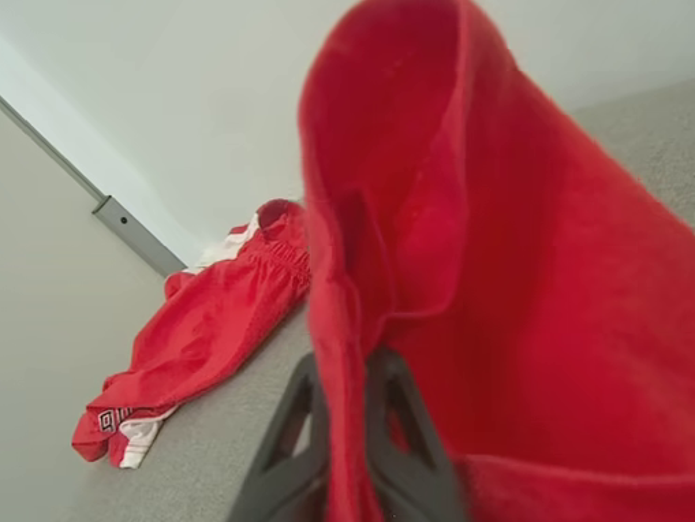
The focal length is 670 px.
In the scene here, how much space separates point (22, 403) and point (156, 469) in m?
0.682

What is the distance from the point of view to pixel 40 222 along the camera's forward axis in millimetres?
1073

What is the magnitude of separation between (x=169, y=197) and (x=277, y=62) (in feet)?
1.497

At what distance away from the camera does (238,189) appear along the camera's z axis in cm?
101.7

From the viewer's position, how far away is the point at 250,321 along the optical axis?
44.8 centimetres

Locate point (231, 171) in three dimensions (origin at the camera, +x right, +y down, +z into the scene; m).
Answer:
(-0.169, -0.130, 0.995)

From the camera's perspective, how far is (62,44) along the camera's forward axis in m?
0.984

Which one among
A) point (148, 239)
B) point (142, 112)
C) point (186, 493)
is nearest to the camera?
point (186, 493)

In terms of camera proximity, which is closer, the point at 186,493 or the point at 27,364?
the point at 186,493

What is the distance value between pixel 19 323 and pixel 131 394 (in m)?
0.660

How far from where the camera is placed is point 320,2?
0.676m

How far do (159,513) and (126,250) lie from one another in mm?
825

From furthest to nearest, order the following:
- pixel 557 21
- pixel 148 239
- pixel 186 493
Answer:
pixel 148 239, pixel 557 21, pixel 186 493

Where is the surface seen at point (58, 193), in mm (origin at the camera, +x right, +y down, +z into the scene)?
(-464, -108, 1098)

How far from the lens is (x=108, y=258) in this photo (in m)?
1.142

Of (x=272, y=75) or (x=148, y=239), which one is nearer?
(x=272, y=75)

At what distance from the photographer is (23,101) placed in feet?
3.520

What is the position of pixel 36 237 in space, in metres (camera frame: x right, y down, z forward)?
(-0.485, -0.037, 1.063)

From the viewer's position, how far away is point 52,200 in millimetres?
1090

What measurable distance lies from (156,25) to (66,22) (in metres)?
0.181

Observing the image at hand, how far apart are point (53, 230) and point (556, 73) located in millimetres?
828

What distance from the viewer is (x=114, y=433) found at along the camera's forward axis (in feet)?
1.591

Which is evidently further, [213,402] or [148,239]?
[148,239]
